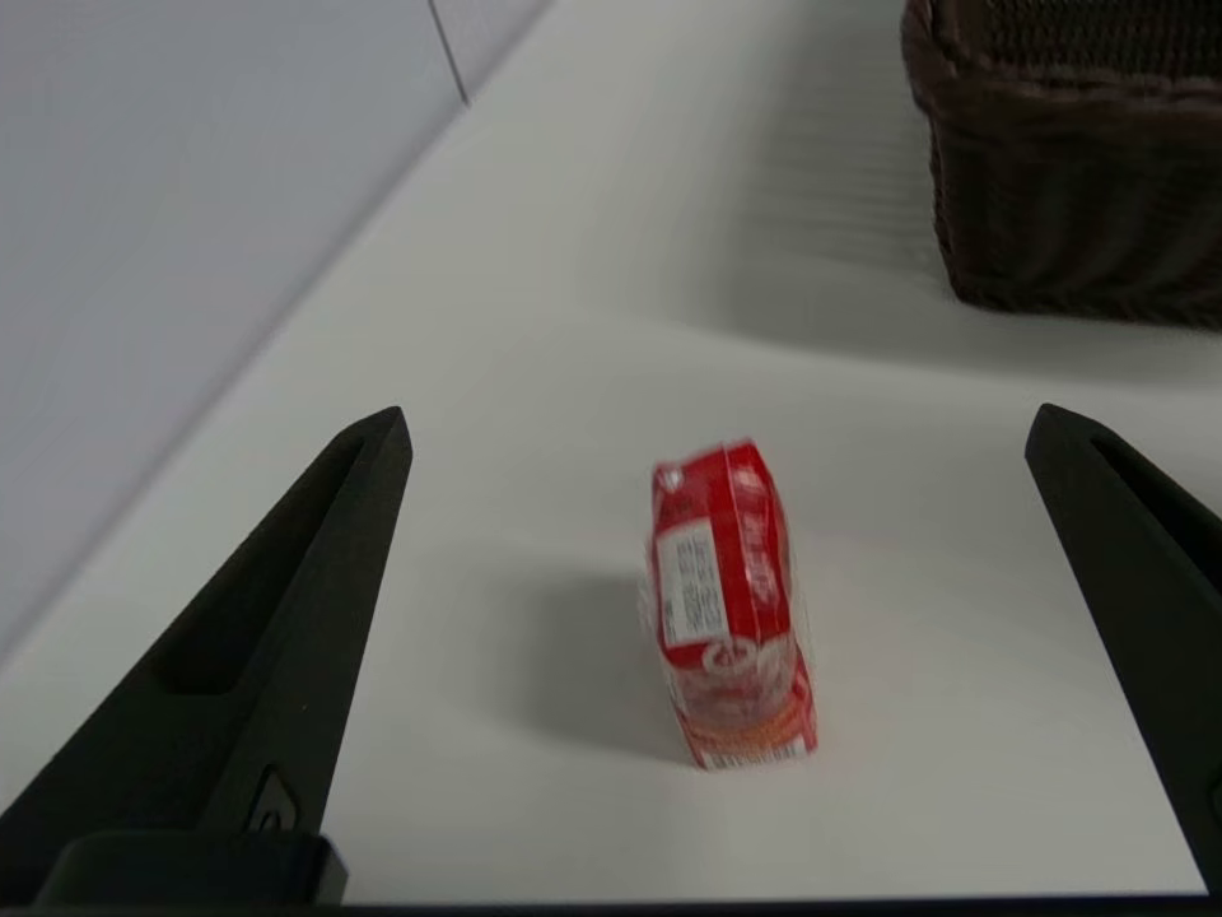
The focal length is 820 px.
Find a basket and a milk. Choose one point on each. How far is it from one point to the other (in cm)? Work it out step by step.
Basket: at (1165, 241), depth ≈ 25.4 cm
Milk: at (728, 599), depth ≈ 16.9 cm
Offset across the image ≈ 17.3 cm
Depth offset = 25.4 - 16.9 = 8.5 cm
Total distance = sqrt(offset across the image^2 + depth offset^2) = sqrt(17.3^2 + 8.5^2) = 19.3 cm
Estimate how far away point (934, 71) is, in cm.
22.3
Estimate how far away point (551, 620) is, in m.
0.270
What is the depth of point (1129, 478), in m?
0.102
